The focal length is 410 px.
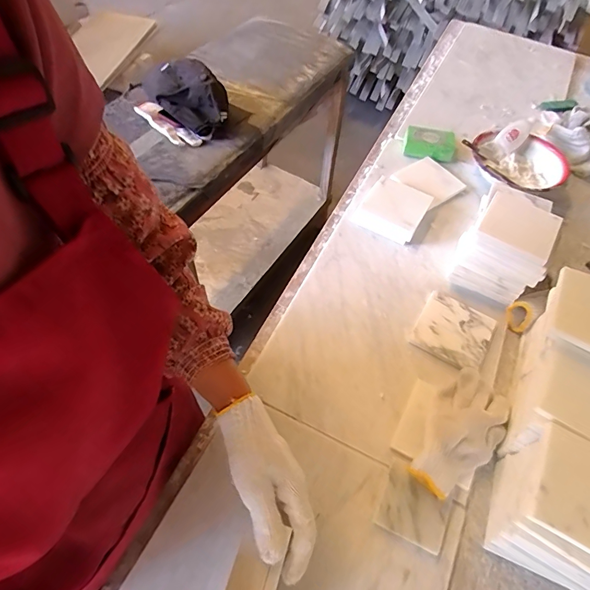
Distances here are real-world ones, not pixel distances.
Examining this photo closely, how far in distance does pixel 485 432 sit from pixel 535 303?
223 millimetres

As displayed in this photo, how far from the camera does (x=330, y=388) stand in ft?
1.825

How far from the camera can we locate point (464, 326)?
0.606 meters

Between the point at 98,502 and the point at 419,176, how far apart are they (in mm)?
727

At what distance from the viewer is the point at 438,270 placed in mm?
658

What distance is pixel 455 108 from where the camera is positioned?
0.971 meters

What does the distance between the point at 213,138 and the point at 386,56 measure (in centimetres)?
161.6

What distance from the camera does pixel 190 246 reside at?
0.426 m

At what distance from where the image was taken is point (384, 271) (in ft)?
2.195

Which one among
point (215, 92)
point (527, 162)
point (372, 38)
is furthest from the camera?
point (372, 38)

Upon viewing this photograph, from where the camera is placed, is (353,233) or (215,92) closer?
(353,233)

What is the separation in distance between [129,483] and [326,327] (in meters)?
0.331

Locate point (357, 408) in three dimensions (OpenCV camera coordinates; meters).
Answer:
(0.083, 0.149, 0.543)

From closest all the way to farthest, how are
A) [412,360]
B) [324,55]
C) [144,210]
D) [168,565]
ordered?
[144,210] → [168,565] → [412,360] → [324,55]

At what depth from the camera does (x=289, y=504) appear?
0.374m

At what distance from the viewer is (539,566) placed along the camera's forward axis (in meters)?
0.431

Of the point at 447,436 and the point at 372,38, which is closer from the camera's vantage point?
the point at 447,436

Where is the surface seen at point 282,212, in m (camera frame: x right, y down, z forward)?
(-0.048, -0.323, 1.609)

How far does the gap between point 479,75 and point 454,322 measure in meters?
0.760

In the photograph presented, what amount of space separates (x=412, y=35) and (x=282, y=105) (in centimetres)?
143.9

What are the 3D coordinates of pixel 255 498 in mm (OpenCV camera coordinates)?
(-35, 179, 364)

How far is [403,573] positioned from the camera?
1.460 ft

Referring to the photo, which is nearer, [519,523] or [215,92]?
[519,523]
